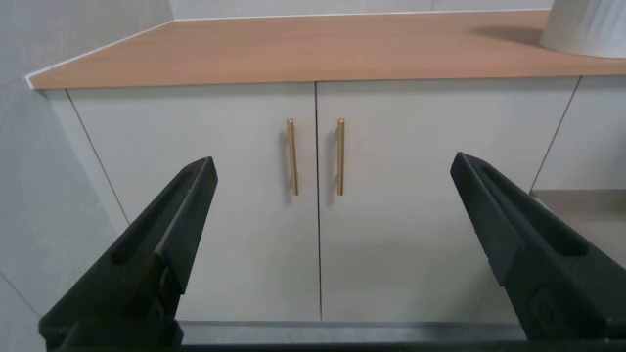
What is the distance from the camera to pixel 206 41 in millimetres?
679

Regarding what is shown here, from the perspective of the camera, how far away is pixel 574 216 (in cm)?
64.1

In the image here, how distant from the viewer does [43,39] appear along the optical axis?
51.4 centimetres

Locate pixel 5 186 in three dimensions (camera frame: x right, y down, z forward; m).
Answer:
(-0.450, 0.010, 0.458)

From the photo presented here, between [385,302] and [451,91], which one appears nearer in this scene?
[451,91]

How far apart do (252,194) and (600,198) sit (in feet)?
2.213

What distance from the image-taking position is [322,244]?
69.3 cm

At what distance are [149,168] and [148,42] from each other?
296mm

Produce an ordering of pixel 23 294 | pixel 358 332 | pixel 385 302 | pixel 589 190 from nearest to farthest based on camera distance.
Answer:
pixel 23 294 < pixel 589 190 < pixel 385 302 < pixel 358 332

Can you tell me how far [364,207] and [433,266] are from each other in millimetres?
250

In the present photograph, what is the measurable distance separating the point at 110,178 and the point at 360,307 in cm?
65.2

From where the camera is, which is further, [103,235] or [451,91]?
[103,235]

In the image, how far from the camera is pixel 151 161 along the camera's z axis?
57.5cm

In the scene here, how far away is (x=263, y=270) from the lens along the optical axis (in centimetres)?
74.5

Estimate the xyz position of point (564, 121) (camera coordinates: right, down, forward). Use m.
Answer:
(0.414, -0.096, 0.522)

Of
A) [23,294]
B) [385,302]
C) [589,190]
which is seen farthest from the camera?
[385,302]

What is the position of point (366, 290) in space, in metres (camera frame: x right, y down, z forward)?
(0.130, 0.275, 0.787)

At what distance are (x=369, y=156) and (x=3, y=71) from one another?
571mm

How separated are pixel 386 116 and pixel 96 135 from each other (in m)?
0.497

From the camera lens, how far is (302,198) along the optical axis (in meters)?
0.621

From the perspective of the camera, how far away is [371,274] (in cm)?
75.1

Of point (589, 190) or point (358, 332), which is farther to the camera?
point (358, 332)

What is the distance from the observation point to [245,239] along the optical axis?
685mm
